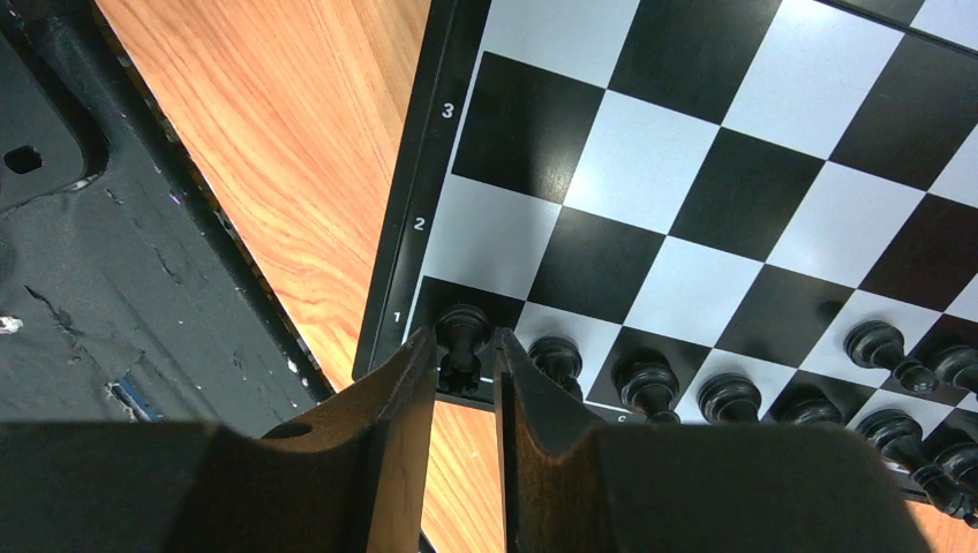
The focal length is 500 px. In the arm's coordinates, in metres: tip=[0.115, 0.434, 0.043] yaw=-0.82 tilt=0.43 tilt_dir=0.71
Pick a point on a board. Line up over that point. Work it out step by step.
Board: at (684, 189)
Where the gripper would land: (464, 338)
Gap right in the image ≈ 0.060 m
Gap up in the image ≈ 0.045 m
Image right, in the arm's axes = (cos(yaw), sin(yaw)) = (cos(-0.82), sin(-0.82)) = (0.682, -0.731)
Image up, in the arm's axes = (-sin(yaw), cos(yaw)) = (0.731, 0.682)
Move = gap right × image right + gap up × image up = 0.060 × (0.682, -0.731) + 0.045 × (0.731, 0.682) = (0.074, -0.013) m
Target = tip + move = (0.115, 0.434) + (0.074, -0.013) = (0.189, 0.421) m
Distance to move = √(0.074² + (-0.013)²) = 0.075 m
Lined up before moving (within 0.02 m)? 0.075 ≥ 0.02, so no
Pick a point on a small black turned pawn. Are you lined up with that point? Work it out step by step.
Small black turned pawn: at (874, 340)
Where the gripper would land: (464, 338)
Gap right in the image ≈ 0.125 m
Gap up in the image ≈ -0.001 m
Image right, in the arm's axes = (cos(yaw), sin(yaw)) = (cos(-0.82), sin(-0.82)) = (0.682, -0.731)
Image up, in the arm's axes = (-sin(yaw), cos(yaw)) = (0.731, 0.682)
Move = gap right × image right + gap up × image up = 0.125 × (0.682, -0.731) + (-0.001) × (0.731, 0.682) = (0.085, -0.092) m
Target = tip + move = (0.115, 0.434) + (0.085, -0.092) = (0.200, 0.342) m
Distance to move = √(0.085² + (-0.092)²) = 0.125 m
Lined up (within 0.02 m)? 0.125 ≥ 0.02, so no
